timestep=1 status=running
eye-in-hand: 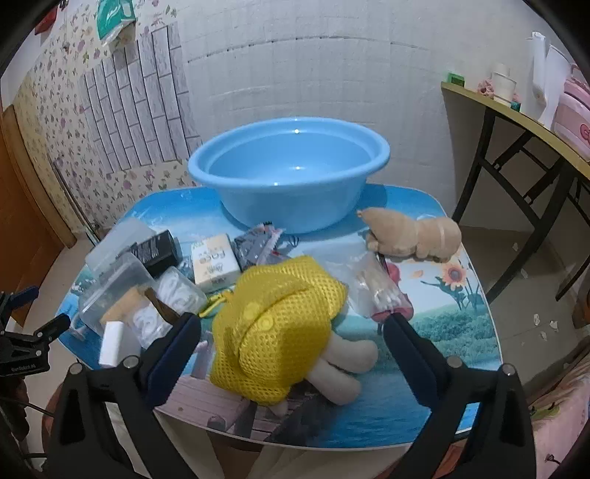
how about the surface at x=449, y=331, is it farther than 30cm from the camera no
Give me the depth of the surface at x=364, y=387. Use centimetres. around 14.4cm
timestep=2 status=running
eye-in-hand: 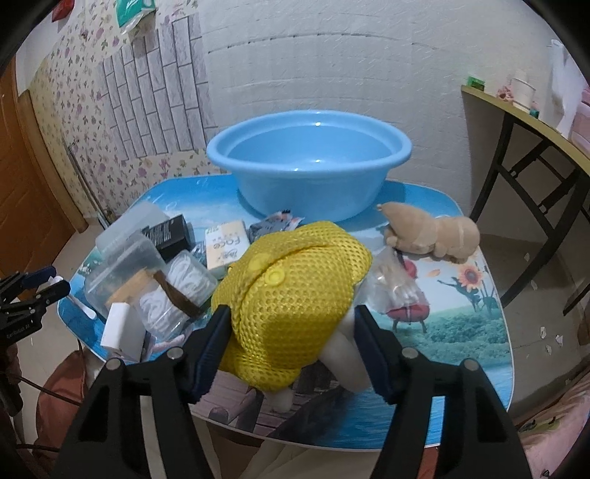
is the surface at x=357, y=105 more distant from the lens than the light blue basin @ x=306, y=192 yes
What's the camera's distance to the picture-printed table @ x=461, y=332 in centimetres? around 15.3cm
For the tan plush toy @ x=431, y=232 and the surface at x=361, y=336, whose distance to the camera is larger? the tan plush toy @ x=431, y=232
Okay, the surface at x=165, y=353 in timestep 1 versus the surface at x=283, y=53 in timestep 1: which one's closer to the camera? the surface at x=165, y=353 in timestep 1
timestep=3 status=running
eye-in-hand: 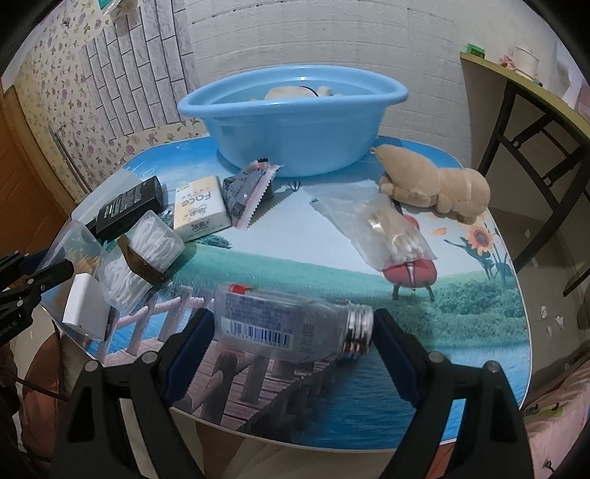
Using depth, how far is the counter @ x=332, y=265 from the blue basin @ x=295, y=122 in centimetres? around 11.0cm
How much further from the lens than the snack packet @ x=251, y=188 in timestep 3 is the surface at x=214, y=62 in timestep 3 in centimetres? around 35.3cm
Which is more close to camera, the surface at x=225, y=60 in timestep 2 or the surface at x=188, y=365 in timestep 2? the surface at x=188, y=365 in timestep 2
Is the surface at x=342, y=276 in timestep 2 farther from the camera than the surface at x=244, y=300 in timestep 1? no
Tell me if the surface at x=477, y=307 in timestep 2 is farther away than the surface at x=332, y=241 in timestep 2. yes
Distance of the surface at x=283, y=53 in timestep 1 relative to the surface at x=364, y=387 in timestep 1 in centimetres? around 80.7cm
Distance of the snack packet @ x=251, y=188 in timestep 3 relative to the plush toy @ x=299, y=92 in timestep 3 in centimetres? around 15.9cm
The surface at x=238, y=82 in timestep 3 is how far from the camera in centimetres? around 26.4cm
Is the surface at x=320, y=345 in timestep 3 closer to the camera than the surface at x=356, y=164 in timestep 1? yes
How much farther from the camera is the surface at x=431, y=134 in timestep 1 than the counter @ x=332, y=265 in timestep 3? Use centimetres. 47.9cm
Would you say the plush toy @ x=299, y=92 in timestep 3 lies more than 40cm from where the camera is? no
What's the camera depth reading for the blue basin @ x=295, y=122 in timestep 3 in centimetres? around 15.1cm
